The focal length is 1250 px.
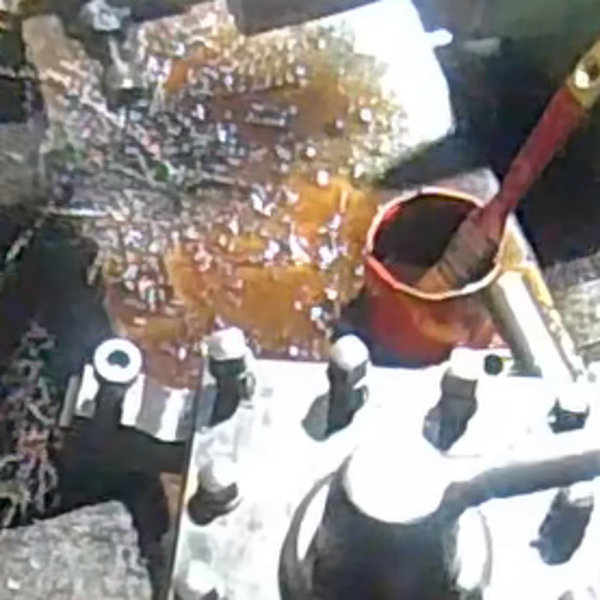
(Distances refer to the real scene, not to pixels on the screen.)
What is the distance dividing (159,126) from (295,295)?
0.412ft

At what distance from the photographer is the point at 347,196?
658 mm

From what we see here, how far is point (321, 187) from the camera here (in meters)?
0.66

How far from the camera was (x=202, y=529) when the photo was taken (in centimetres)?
39.7

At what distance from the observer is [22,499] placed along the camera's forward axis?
0.74 meters

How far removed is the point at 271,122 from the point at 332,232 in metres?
0.08

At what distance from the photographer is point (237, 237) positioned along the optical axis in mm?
646

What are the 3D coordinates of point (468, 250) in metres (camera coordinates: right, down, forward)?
(0.078, -0.023, 0.573)

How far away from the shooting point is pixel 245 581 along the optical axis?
389 mm

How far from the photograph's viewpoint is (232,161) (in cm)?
67.0

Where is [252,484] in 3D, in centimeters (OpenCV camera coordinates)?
(-1.6, 6.0, 40.6)

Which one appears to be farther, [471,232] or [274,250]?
[274,250]

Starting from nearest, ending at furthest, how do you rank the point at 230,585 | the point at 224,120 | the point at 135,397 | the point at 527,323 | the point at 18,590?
the point at 230,585 → the point at 135,397 → the point at 527,323 → the point at 18,590 → the point at 224,120

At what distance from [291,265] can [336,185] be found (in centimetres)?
5.4

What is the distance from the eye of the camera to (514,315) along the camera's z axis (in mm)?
525

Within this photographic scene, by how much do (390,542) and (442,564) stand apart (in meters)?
0.02

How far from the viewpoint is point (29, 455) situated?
0.74 metres

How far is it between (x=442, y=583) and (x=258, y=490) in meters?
0.07

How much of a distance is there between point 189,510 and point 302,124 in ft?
1.08

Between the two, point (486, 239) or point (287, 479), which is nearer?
point (287, 479)

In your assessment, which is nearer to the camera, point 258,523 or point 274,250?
point 258,523

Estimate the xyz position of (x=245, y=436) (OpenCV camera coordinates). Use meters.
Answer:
(-0.018, 0.045, 0.414)

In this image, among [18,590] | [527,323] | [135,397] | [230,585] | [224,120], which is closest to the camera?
[230,585]
